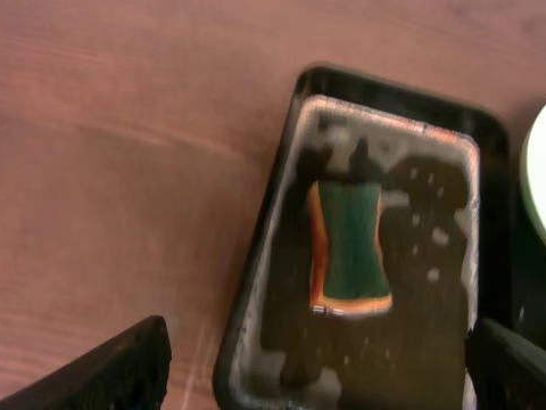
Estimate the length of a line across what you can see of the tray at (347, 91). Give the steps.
True span ≈ 19.3 cm
Opposite edges: (256, 231), (508, 303)
Span in pixels = sqrt((508 - 256)^2 + (303 - 231)^2) = 262 px
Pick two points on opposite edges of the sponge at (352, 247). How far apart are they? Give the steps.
True span ≈ 4.9 cm
Opposite edges: (312, 248), (379, 247)
Span in pixels = sqrt((379 - 312)^2 + (248 - 247)^2) = 67 px
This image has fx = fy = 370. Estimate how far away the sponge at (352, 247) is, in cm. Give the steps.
Depth = focal length * true span / span in pixels = 370 * 4.9 / 67 = 27.1 cm
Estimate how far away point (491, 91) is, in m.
0.390
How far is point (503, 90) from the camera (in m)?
0.394
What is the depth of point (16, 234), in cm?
25.7
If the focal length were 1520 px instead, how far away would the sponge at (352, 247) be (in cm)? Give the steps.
Depth = focal length * true span / span in pixels = 1520 * 4.9 / 67 = 111.2 cm
